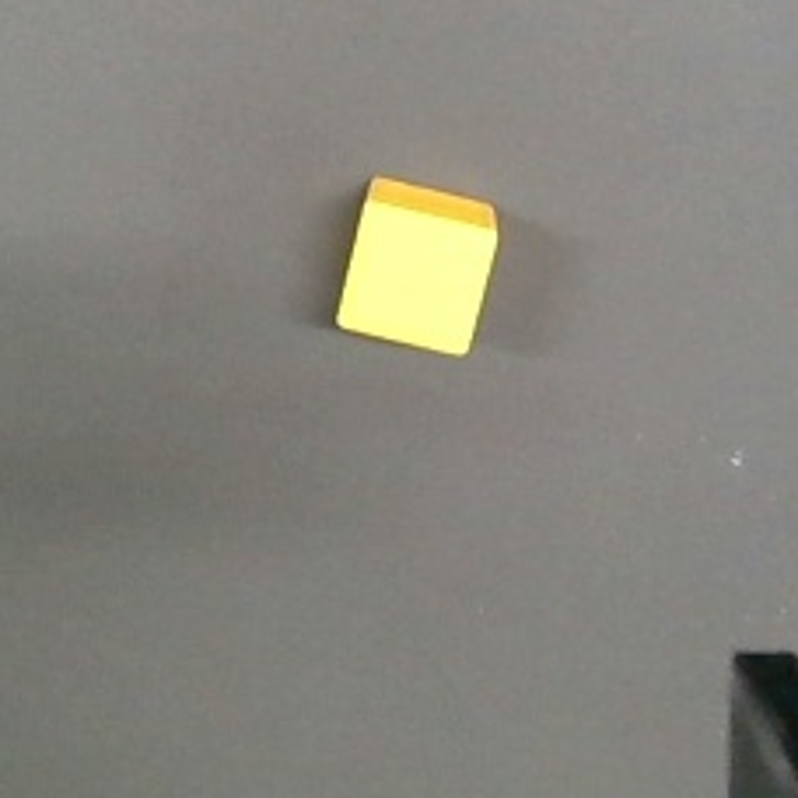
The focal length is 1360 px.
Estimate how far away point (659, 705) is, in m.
0.592
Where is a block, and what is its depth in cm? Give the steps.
Location: (418, 267)
Endpoints: (351, 251), (487, 285)
Apparent span = sqrt((487 - 351)^2 + (285 - 251)^2) = 140 px
Real span ≈ 5.2 cm
Depth = focal length * real span / apparent span = 1360 * 5.2 / 140 = 50.5 cm
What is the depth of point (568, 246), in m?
0.549
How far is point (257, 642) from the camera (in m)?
0.590
